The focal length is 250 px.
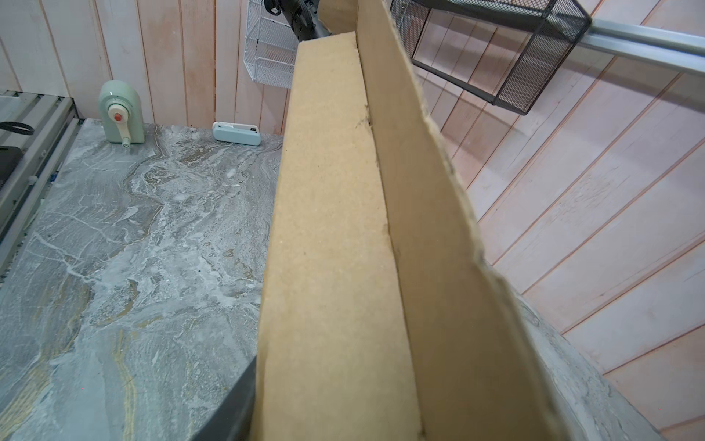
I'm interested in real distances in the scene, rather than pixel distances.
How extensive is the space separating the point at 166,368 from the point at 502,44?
0.727 meters

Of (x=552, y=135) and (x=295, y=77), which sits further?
(x=552, y=135)

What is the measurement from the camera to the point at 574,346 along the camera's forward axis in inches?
16.51

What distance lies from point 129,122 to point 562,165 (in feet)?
2.499

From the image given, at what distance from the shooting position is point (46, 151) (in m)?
0.406

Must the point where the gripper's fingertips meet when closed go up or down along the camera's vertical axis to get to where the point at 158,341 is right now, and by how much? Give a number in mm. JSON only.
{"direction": "down", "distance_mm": 69}

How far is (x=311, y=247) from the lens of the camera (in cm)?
8.9

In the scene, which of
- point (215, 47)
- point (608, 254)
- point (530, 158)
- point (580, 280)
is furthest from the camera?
point (215, 47)

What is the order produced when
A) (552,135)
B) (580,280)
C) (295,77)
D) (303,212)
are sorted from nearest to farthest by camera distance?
1. (303,212)
2. (295,77)
3. (580,280)
4. (552,135)

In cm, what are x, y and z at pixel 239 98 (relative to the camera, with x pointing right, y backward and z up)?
(-25.8, -66.7, 29.4)

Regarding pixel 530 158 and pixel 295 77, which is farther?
pixel 530 158

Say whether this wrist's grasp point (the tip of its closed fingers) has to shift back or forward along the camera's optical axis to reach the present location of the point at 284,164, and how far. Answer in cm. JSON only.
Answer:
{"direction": "forward", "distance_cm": 2.2}

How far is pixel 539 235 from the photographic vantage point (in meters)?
0.456

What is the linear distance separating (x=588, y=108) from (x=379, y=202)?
1.701 feet

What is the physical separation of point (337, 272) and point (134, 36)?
0.703 meters

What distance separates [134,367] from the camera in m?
0.230

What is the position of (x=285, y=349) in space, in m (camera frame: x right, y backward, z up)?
(-0.014, -0.070, -0.036)

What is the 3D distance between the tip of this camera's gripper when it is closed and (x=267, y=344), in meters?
0.033

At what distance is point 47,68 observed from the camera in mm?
489

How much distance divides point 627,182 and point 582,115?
117mm

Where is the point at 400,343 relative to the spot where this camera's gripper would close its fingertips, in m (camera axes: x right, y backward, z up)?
(0.019, 0.024, 0.017)

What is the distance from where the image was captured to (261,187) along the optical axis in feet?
1.595

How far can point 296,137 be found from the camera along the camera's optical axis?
0.422 ft

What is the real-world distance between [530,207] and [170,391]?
1.958ft

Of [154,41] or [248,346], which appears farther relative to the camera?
[154,41]

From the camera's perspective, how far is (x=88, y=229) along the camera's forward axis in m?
0.318

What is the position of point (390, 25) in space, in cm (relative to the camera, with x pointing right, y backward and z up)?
(2.5, -11.3, 8.1)
